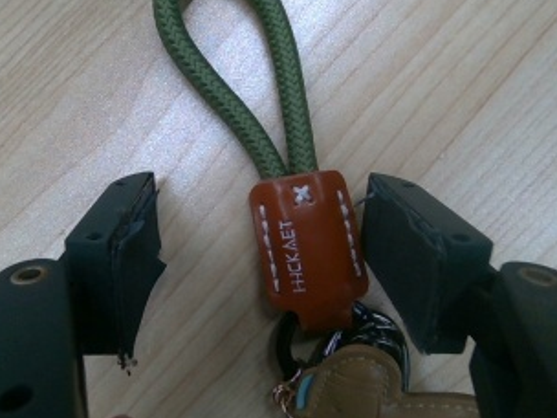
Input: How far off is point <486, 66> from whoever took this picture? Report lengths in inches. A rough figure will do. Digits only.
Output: 5
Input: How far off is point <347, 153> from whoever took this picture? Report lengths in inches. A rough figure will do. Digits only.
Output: 4
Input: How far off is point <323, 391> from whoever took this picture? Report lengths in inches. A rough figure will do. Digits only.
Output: 4
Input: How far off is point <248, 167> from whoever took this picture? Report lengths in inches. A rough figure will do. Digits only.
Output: 4
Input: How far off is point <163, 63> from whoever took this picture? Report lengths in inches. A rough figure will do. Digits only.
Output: 4
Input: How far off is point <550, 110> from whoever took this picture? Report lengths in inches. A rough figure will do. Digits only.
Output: 5
